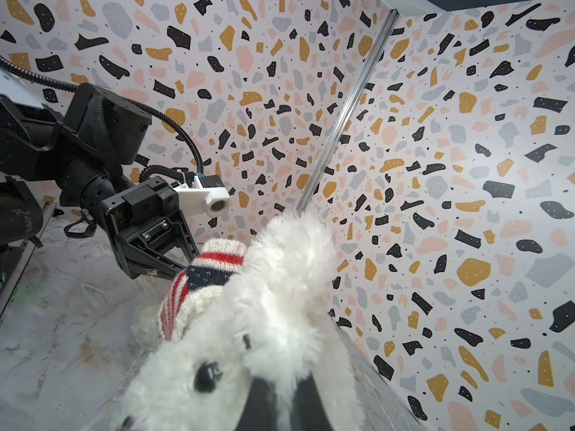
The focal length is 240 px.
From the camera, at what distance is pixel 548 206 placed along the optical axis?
1.665ft

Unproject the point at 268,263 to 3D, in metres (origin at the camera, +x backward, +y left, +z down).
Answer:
(-0.103, 0.008, 0.019)

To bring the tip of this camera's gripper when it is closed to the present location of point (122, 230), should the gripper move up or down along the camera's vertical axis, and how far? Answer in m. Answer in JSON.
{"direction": "up", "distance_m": 0.036}

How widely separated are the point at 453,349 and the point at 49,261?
84.7cm

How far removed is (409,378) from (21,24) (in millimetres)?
1111

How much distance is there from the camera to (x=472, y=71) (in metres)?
0.67

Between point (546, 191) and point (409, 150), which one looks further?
point (409, 150)

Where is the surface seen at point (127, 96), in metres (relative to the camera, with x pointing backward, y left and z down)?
(-0.592, 0.397, -0.277)

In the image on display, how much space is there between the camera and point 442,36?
0.74 m

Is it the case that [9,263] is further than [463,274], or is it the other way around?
[463,274]

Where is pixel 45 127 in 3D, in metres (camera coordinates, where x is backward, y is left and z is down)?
(-0.263, 0.269, -0.091)

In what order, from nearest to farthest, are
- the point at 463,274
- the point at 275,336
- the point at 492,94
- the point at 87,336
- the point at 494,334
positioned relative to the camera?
the point at 275,336
the point at 87,336
the point at 494,334
the point at 463,274
the point at 492,94

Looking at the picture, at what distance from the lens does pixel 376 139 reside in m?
0.83

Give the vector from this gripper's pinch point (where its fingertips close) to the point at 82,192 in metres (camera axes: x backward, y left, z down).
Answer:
(-0.160, 0.216, -0.072)

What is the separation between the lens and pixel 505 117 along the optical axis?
23.27 inches

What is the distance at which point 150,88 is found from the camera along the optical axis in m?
0.61

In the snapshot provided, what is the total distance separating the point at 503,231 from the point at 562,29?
1.456ft

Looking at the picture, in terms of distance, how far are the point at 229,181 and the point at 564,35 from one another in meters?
0.90

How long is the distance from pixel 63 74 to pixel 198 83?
29.1 centimetres

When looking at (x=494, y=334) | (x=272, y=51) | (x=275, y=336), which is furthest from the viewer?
(x=272, y=51)

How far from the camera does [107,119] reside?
245 mm

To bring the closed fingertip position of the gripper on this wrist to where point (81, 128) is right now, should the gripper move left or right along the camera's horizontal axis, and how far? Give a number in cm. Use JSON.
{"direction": "left", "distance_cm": 21.3}

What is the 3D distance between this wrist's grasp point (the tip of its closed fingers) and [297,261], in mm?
33

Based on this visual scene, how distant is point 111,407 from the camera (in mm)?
294

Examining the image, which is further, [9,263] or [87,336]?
[9,263]

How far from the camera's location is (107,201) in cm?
21.8

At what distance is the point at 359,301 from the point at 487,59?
0.71 meters
